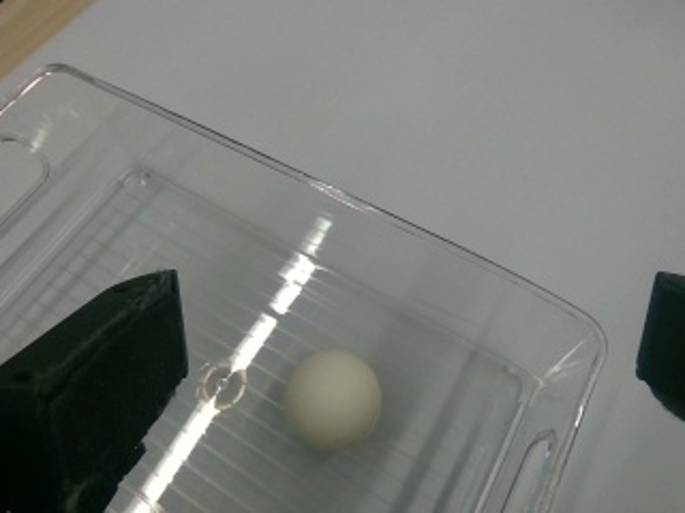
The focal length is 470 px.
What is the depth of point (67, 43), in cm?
33.4
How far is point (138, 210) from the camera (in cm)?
26.9
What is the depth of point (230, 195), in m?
0.274
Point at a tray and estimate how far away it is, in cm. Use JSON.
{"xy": [114, 195], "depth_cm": 27.4}
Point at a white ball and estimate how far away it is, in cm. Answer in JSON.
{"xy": [335, 396], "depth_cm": 19.3}
